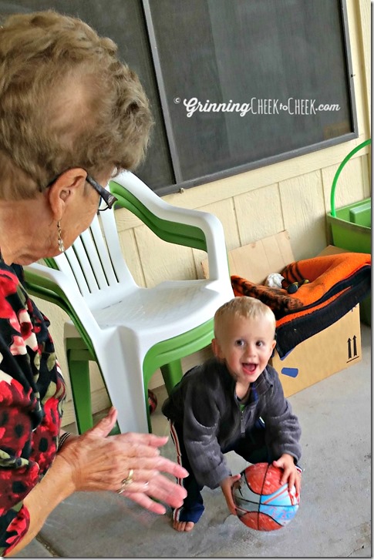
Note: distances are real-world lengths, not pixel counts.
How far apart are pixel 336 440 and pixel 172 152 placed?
1.38 m

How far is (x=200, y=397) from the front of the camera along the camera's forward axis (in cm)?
192

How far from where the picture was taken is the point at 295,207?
320cm

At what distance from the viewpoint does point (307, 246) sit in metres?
3.29

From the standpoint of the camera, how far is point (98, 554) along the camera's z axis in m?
1.98

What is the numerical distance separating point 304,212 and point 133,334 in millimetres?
1520

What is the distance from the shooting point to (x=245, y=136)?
2.94m

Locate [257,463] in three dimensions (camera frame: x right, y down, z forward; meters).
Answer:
(0.23, 0.59, 2.00)

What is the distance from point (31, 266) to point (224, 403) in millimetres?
810

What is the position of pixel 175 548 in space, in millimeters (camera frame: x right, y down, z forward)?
(-36, 842, 1952)

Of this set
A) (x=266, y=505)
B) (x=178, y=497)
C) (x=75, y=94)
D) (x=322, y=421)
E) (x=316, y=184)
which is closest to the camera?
(x=75, y=94)

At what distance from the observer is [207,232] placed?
2.28 m

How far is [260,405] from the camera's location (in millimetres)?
1991

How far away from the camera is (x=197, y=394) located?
6.32 ft

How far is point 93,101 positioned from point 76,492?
1611mm

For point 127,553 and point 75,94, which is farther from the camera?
point 127,553

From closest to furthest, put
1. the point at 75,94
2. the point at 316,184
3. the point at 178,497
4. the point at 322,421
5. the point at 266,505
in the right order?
the point at 75,94
the point at 178,497
the point at 266,505
the point at 322,421
the point at 316,184

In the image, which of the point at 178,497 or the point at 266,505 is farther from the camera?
the point at 266,505

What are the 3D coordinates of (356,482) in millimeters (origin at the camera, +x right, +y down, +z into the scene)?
(572, 683, 2102)

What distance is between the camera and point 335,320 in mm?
2627

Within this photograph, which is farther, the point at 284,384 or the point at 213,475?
the point at 284,384

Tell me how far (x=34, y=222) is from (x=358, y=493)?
57.6 inches

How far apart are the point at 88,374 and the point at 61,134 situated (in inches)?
58.9
